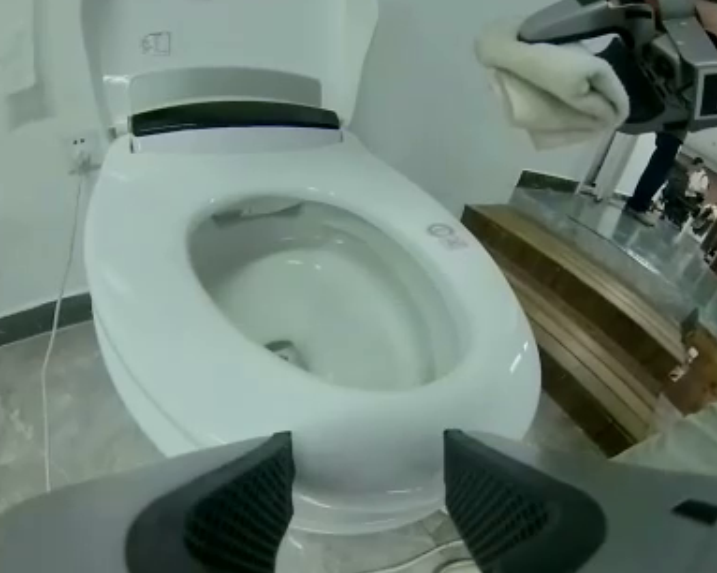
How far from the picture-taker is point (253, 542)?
0.060 meters

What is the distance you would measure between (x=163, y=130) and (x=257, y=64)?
0.197m

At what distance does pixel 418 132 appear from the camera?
83.1 cm

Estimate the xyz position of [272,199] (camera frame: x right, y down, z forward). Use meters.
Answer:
(-0.110, -0.112, 0.347)

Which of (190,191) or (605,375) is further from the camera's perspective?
(605,375)

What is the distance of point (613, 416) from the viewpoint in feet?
1.741

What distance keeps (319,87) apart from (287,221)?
10.31 inches

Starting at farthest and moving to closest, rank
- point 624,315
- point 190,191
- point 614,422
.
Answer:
point 624,315, point 614,422, point 190,191

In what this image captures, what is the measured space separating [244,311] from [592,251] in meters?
1.323

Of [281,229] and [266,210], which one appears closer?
[266,210]

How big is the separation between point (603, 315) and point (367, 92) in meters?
1.004

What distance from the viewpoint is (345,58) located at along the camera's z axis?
41.8cm

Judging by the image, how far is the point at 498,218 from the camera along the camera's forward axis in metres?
1.120

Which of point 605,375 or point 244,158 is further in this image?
point 605,375

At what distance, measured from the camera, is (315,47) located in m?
0.402

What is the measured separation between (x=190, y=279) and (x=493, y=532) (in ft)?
0.676

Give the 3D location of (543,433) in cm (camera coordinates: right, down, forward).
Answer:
(48.2, 37.8, 59.8)

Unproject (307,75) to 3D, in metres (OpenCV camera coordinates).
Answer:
(-0.087, -0.361, 0.420)

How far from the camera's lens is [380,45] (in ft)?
2.009

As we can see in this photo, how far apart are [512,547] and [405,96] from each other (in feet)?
3.047

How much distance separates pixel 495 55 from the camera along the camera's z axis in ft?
0.583

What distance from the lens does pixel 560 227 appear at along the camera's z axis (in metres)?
1.103

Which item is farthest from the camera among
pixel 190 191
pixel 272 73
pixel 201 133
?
pixel 272 73
